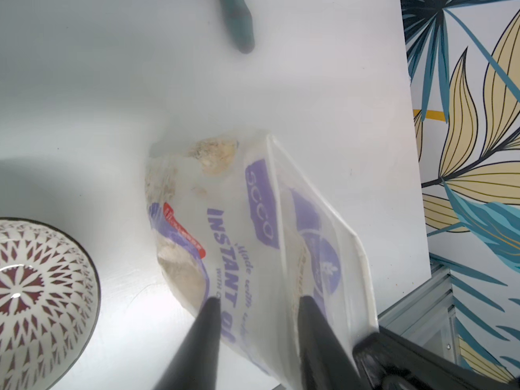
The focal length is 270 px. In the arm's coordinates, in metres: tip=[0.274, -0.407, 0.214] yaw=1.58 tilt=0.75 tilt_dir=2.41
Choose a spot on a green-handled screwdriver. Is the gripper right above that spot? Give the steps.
Green-handled screwdriver: pixel (239, 20)
Spot straight below the gripper: (258, 306)
Gap right in the picture ≈ 0.081 m (measured parallel to the ground, though from here the point appears left of the landing spot)
Gap up in the picture ≈ 0.200 m
Picture right, in the arm's axes = (cos(yaw), sin(yaw)) = (cos(1.58), sin(1.58)) = (-0.009, 1.000)
Picture up, in the arm's axes = (-sin(yaw), cos(yaw)) = (-1.000, -0.009)
Move = gap right × picture right + gap up × picture up = 0.081 × (-0.009, 1.000) + 0.200 × (-1.000, -0.009) = (-0.201, 0.079) m
Target = tip + move = (0.274, -0.407) + (-0.201, 0.079) = (0.073, -0.328) m
Length of the move = √((-0.201)² + 0.079²) = 0.216 m
Lined up (within 0.02 m)? 0.216 ≥ 0.02, so no
